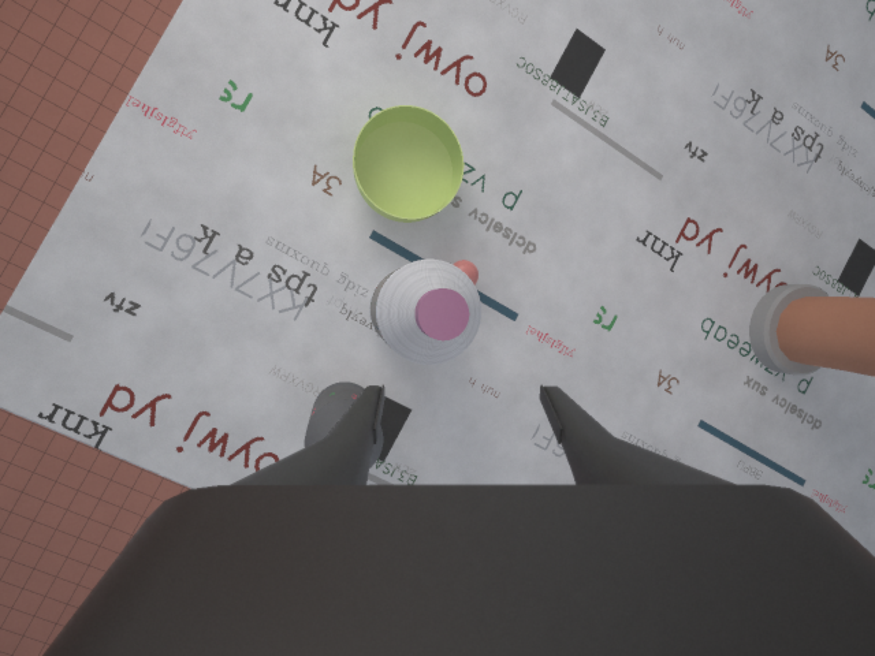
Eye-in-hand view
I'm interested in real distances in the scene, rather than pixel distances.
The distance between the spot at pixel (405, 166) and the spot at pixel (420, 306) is 7.0 inches.
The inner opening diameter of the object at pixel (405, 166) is 3.3 inches.
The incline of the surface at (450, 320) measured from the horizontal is 0°.
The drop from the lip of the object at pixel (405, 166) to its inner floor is 1.1 inches.
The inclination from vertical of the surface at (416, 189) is 90°.
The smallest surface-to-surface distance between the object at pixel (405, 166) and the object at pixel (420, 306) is 1.4 inches.
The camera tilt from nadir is 12°.
